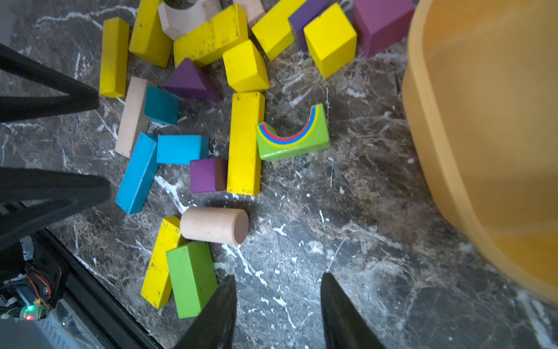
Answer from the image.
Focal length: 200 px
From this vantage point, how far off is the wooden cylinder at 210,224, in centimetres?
17.7 cm, roughly.

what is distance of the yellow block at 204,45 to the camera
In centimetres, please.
Around 19.6 cm.

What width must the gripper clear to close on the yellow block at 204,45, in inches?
About 1.4 in.

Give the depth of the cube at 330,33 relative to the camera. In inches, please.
I'd estimate 5.8 in.

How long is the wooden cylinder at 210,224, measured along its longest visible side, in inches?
around 2.5 in

